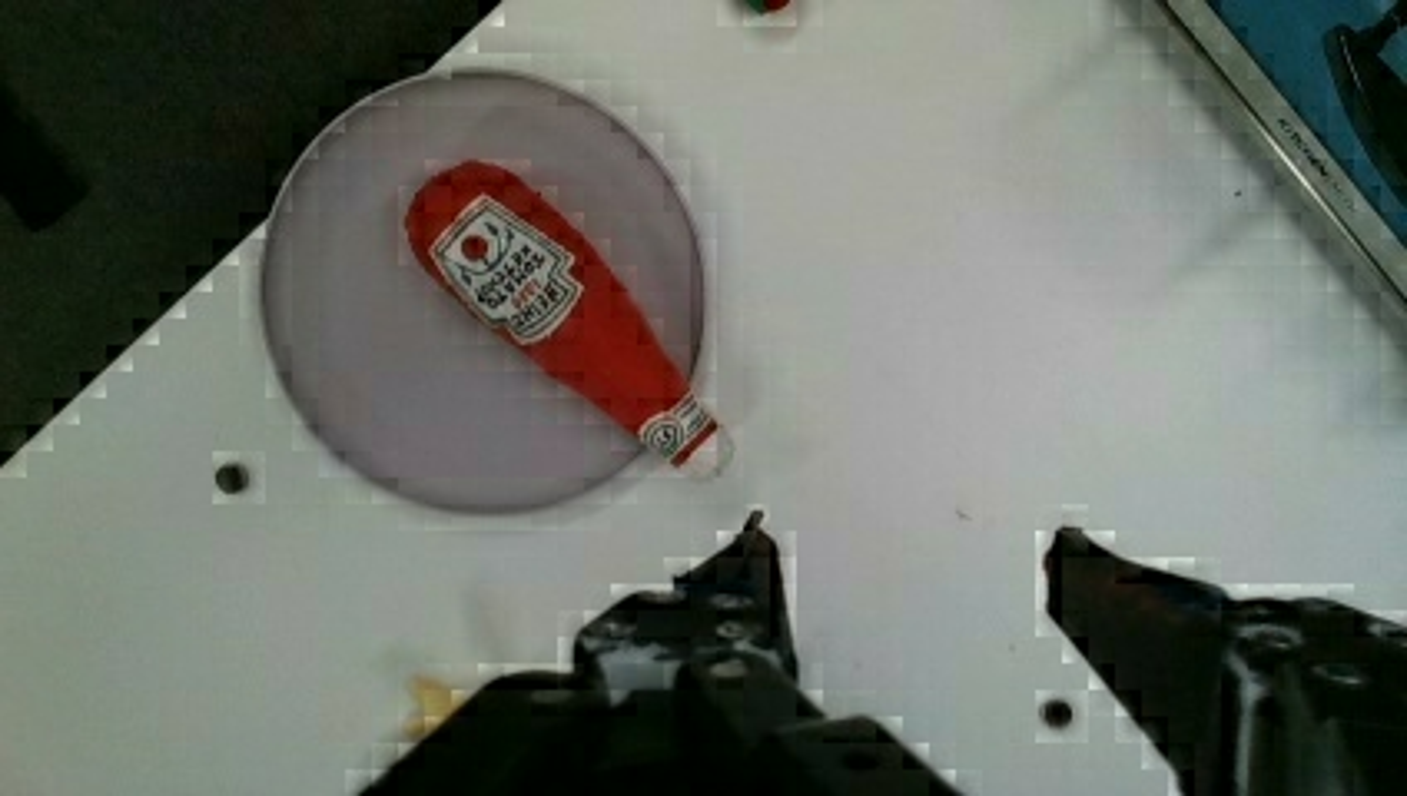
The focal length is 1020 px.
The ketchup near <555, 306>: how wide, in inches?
About 2.3 inches.
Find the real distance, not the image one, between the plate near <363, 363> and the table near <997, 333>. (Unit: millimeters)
Roughly 352 millimeters.
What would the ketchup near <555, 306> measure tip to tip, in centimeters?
21.6 centimeters, roughly.
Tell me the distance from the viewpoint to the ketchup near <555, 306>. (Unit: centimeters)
The ketchup near <555, 306> sits about 52.9 centimeters away.
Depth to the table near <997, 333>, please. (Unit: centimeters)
Close to 58.2 centimeters.
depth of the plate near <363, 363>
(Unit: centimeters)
55.9 centimeters from the camera.
